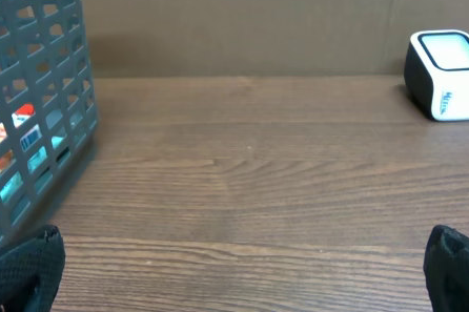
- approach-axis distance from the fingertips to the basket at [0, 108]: 165 millimetres.
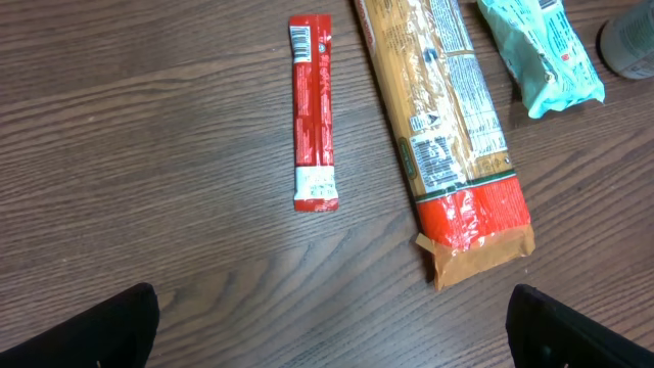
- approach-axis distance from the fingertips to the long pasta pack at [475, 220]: 138 millimetres.
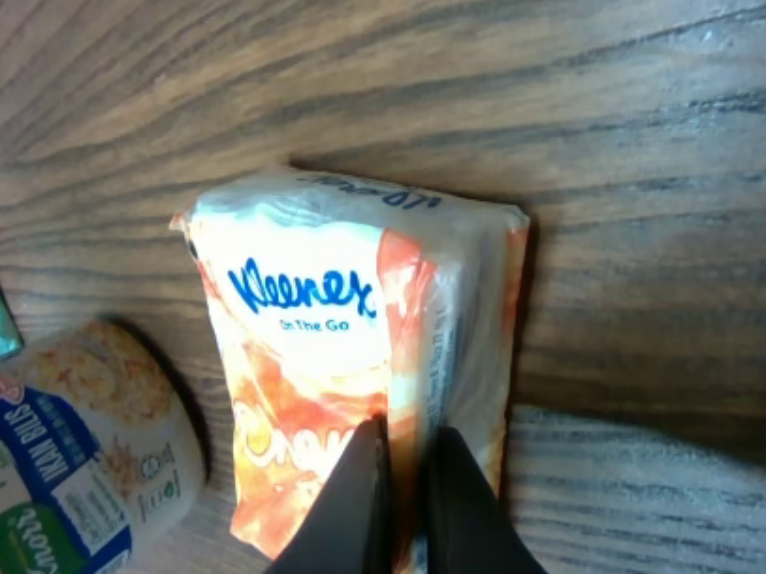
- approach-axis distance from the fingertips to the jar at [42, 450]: 35 millimetres.
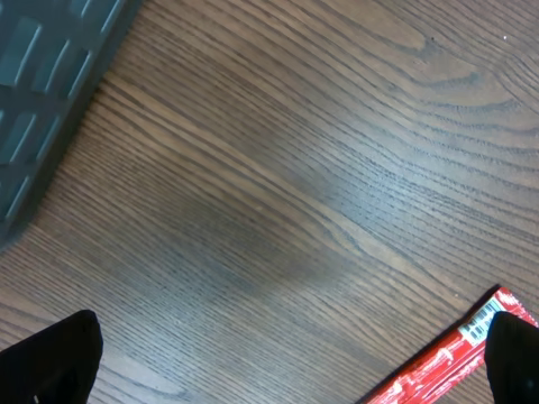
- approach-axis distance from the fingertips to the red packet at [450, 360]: 101 millimetres.
